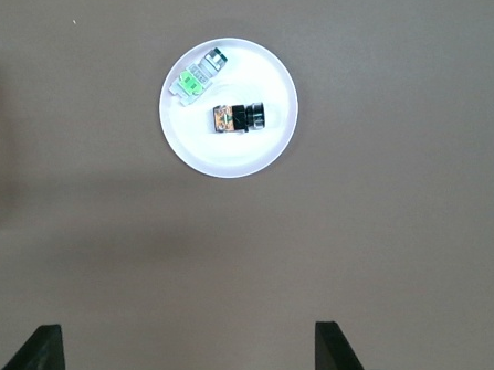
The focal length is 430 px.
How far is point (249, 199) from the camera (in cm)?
60.6
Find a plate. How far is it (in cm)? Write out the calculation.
Location: (254, 76)
Endpoints: (228, 38), (228, 177)
Size in the image = 177 - 38 = 139 px
Actual size ≈ 18.6 cm
Distance from the camera = focal length · actual size / size in the image = 430 · 18.6 / 139 = 57.5 cm
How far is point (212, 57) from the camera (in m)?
0.553
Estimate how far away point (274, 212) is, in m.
0.608
